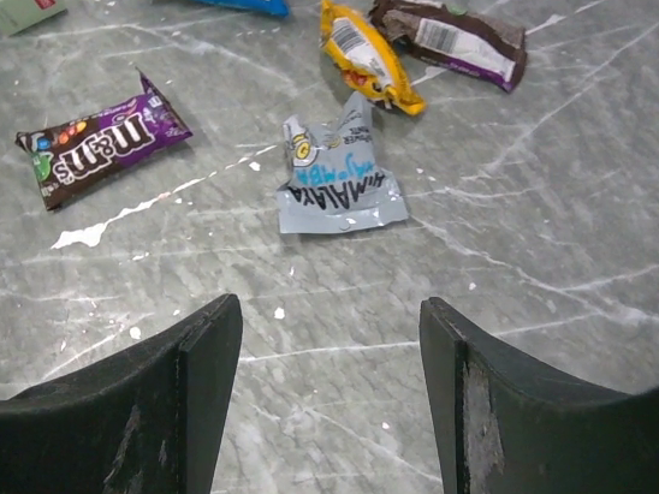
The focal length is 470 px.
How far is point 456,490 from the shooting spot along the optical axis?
0.351ft

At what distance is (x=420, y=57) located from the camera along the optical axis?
0.38 meters

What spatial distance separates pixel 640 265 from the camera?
32.0 centimetres

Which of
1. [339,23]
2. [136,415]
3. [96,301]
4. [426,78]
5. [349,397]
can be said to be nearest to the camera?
[136,415]

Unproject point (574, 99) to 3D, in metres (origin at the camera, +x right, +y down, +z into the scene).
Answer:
(0.195, -0.118, 0.366)

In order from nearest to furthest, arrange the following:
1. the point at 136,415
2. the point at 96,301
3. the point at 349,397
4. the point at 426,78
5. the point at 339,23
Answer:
the point at 136,415
the point at 349,397
the point at 96,301
the point at 339,23
the point at 426,78

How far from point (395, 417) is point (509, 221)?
6.20 inches

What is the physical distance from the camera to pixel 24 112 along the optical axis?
373 mm

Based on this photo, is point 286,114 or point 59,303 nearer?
point 59,303

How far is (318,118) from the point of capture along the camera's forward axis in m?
0.36

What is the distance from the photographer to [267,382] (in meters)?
0.30

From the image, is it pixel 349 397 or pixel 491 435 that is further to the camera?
pixel 349 397

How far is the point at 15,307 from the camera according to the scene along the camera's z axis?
1.054 ft

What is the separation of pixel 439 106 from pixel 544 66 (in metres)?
0.10

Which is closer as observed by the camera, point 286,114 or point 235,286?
point 235,286

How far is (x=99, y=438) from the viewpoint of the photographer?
0.06 m

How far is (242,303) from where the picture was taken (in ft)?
1.04

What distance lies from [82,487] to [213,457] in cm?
6.2

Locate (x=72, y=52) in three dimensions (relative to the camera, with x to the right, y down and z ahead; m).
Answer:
(-0.210, -0.159, 0.392)

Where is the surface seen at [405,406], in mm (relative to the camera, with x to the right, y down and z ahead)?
(48, 100, 293)

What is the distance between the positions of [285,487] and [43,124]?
1.044 ft

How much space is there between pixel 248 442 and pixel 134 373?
0.749ft

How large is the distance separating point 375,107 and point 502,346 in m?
0.30
